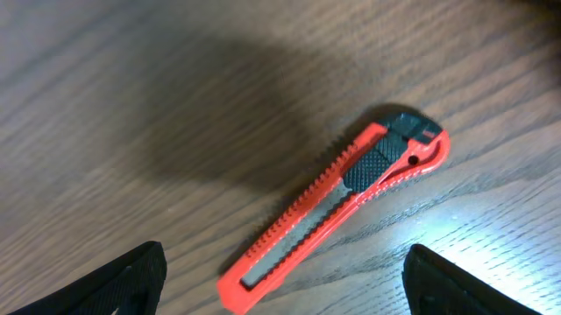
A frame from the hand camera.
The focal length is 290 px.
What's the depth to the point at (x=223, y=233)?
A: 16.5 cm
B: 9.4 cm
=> A
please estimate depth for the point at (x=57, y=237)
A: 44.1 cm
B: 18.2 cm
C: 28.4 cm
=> B
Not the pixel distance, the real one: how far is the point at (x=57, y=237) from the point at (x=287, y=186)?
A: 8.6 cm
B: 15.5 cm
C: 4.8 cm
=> B
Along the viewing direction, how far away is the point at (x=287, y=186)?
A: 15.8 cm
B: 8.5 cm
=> A
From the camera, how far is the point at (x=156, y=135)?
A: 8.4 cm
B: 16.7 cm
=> B
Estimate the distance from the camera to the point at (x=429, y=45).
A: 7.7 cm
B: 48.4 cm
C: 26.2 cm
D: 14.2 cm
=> D
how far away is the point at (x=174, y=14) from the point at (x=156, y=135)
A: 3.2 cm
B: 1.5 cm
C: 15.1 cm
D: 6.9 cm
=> D
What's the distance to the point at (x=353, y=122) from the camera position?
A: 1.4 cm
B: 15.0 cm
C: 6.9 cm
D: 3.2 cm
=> B
